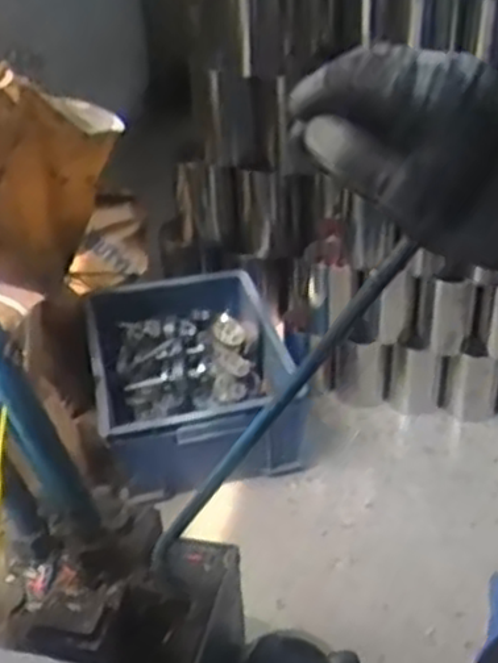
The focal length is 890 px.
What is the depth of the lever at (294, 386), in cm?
60.6
